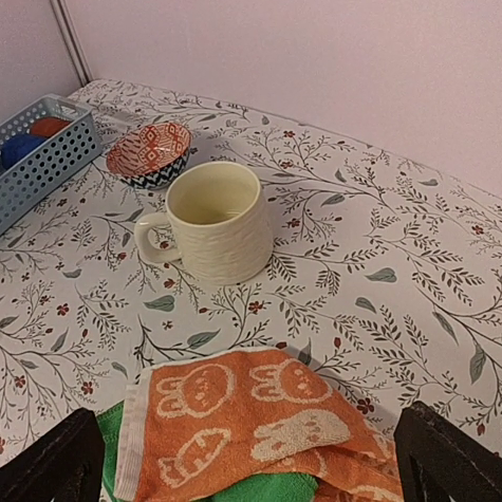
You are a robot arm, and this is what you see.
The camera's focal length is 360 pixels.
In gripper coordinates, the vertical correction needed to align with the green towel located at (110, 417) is 17 cm down.
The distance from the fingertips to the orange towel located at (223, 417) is 16 cm.
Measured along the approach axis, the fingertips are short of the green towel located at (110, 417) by 12 cm.
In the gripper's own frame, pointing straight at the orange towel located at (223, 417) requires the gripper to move down.
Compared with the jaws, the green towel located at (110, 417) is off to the left.
